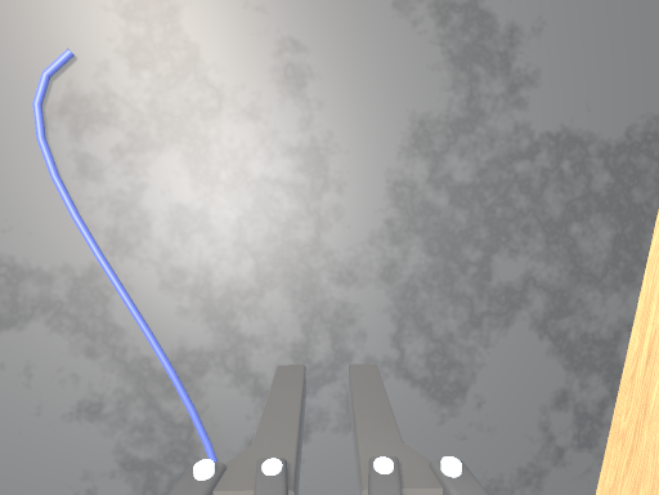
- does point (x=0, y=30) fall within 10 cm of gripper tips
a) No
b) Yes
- a
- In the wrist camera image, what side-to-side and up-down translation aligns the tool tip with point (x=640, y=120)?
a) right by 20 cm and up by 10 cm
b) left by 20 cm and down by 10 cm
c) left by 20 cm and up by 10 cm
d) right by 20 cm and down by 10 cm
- a
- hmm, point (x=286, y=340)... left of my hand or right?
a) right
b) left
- b
